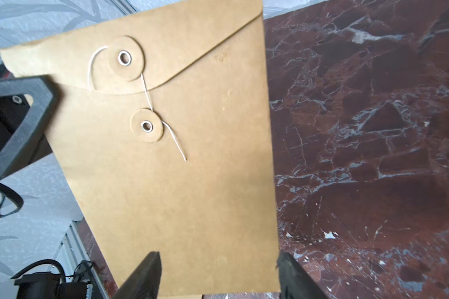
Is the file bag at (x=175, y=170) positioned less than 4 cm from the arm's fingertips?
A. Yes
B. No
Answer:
B
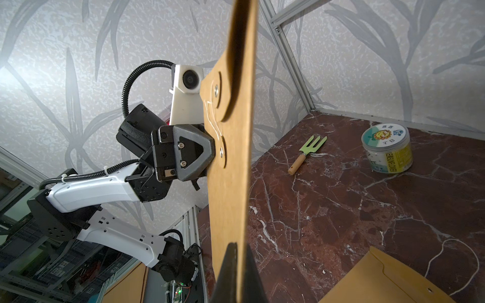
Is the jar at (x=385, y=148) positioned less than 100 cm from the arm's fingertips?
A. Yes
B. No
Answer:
A
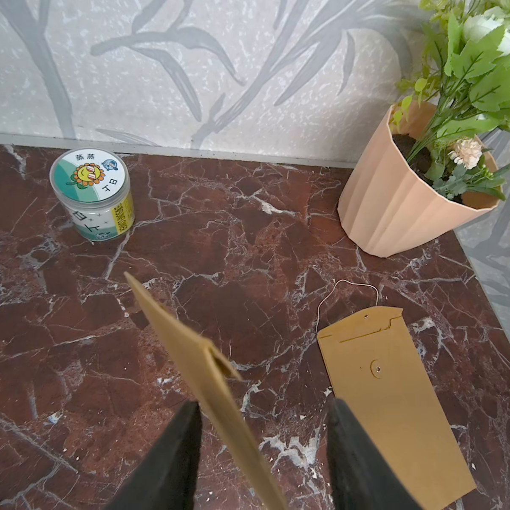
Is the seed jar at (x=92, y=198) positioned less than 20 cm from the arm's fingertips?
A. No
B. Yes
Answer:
A
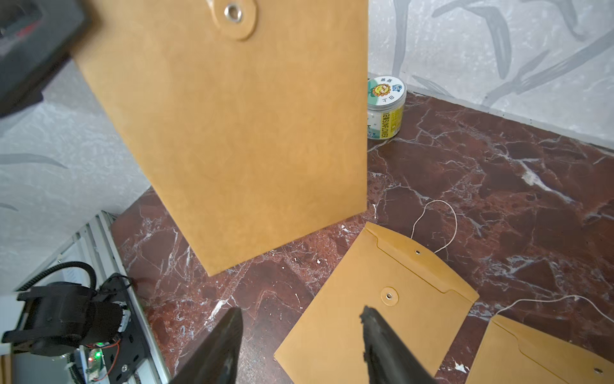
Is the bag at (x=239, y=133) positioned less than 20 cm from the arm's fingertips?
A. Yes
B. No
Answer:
A
